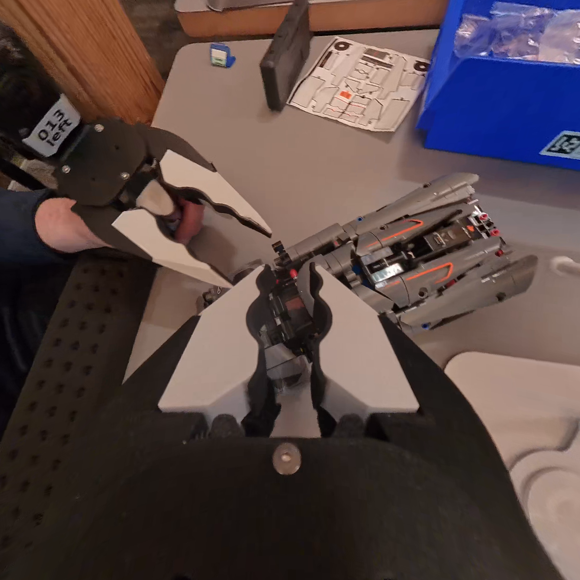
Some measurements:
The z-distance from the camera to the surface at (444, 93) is 23.4 centimeters.
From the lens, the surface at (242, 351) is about 7.8 centimeters away.
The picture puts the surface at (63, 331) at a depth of 26.8 centimeters.
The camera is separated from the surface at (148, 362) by 7.4 centimeters.
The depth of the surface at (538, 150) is 26.2 centimeters.
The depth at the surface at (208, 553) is 3.8 centimeters.
